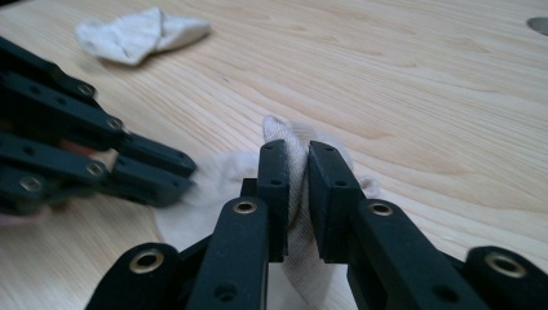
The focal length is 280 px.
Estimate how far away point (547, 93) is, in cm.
21.8
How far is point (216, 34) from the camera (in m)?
0.289
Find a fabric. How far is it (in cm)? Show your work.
Pixel: (145, 32)
Edges: (83, 48), (208, 23)
Apparent size = √((208 - 83)² + (48 - 23)²) = 127 px
Actual size ≈ 11.4 cm
Distance from the camera = focal length · actual size / apparent size = 280 · 11.4 / 127 = 25.1 cm
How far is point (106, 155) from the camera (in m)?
0.180
